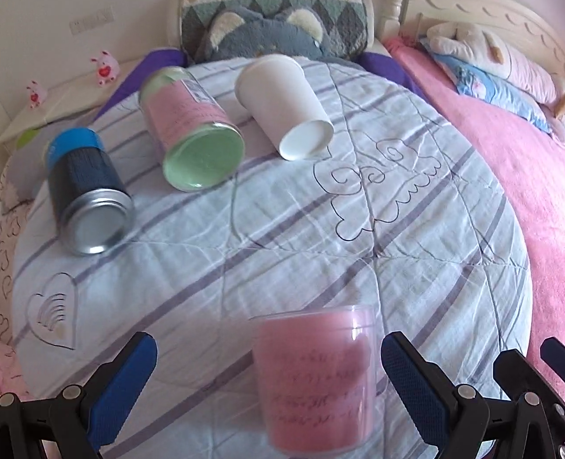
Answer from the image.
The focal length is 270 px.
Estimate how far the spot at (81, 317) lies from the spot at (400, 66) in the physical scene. 102.1cm
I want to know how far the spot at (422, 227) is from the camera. 20.3cm
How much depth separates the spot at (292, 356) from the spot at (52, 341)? 3.4cm
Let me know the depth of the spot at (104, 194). 15.2cm
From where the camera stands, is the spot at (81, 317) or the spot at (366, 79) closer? The spot at (81, 317)
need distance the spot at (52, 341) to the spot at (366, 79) 46.7cm
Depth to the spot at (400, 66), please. 74.0cm
